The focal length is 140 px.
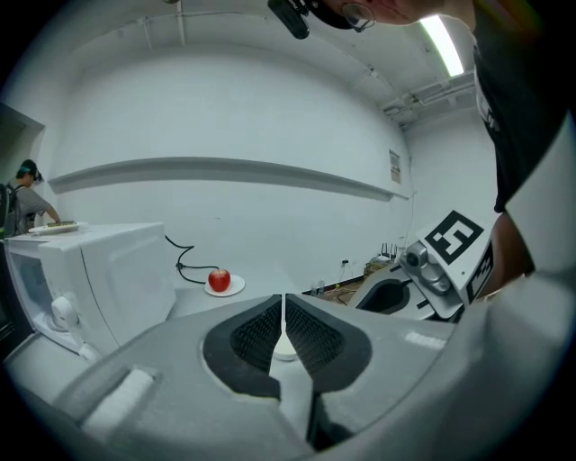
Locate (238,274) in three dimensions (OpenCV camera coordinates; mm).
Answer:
(-222, 211, 595)

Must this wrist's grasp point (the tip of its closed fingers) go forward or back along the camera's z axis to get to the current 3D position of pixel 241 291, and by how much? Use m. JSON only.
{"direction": "forward", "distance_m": 0.354}

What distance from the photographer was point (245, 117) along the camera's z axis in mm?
986

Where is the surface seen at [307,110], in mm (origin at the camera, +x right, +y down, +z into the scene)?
(233, -1289, 1190)

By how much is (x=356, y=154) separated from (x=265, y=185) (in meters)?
1.239

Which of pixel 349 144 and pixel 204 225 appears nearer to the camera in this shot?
pixel 204 225

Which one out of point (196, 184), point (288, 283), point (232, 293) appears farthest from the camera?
point (196, 184)

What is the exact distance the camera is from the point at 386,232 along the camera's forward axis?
212.2 cm

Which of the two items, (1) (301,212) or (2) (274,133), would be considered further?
(1) (301,212)

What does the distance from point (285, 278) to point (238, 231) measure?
81.6 cm

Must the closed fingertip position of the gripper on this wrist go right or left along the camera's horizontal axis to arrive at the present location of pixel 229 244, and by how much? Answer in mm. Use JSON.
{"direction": "left", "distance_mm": 532}

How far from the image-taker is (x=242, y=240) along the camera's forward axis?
1260 mm

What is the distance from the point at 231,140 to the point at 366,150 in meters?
1.705

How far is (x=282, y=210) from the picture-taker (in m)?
1.372

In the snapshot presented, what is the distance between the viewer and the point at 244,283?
0.506 m

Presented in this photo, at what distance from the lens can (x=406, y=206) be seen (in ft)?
7.144

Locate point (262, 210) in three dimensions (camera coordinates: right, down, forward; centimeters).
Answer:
(-22.8, -18.2, 129.7)

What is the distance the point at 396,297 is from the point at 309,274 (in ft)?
5.010

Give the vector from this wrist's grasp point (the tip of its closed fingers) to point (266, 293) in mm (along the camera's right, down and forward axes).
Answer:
(-76, 178, 350)

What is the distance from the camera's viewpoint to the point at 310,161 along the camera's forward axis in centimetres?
126.4

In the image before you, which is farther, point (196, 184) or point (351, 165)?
point (351, 165)

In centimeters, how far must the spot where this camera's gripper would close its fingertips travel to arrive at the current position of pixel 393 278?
13.5

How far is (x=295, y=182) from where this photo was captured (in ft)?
4.566

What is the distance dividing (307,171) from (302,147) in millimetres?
249

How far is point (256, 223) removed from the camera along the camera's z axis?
50.75 inches

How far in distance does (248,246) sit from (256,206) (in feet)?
1.278

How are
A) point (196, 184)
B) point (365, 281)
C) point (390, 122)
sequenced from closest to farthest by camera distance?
point (365, 281) < point (196, 184) < point (390, 122)
